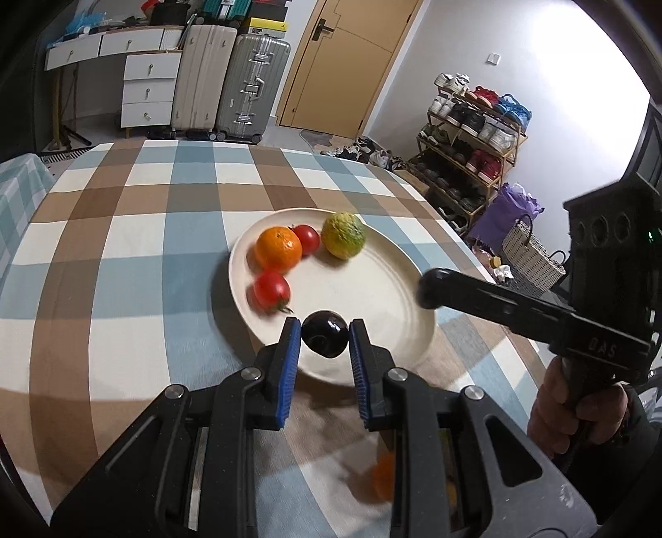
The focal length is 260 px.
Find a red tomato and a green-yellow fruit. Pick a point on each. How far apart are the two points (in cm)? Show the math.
Red tomato: at (306, 234), depth ≈ 24.5 cm
Green-yellow fruit: at (343, 232), depth ≈ 24.7 cm
Gap across the image ≈ 3.6 cm
Depth gap = 24.7 - 24.5 = 0.2 cm
Distance = √(gap across the image² + depth gap²) = √(3.6² + 0.2²) = 3.6 cm
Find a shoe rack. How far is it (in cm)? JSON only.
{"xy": [509, 159], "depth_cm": 118.1}
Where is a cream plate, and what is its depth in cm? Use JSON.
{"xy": [373, 286], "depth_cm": 26.2}
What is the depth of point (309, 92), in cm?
186.5
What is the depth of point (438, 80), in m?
1.304
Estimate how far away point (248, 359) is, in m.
0.167
